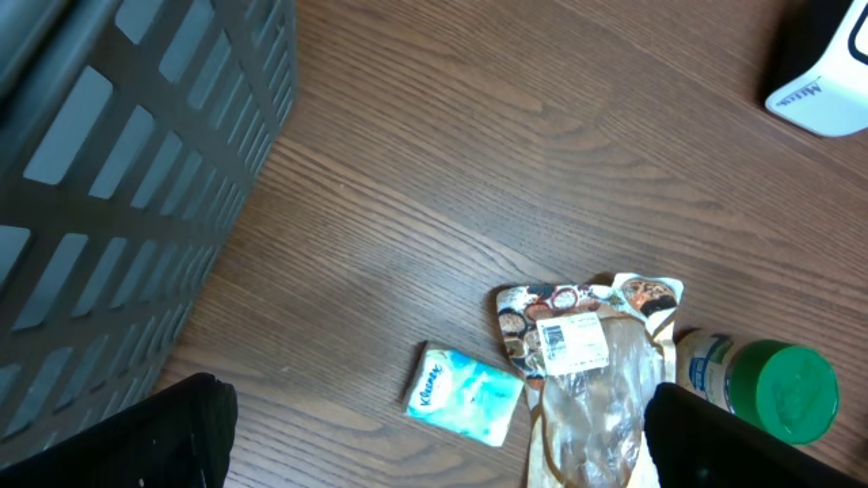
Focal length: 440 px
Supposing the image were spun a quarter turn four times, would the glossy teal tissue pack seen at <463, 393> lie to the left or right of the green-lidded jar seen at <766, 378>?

left

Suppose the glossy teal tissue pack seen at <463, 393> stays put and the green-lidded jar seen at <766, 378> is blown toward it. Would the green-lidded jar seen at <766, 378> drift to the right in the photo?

no

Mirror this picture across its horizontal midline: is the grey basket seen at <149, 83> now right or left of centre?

left

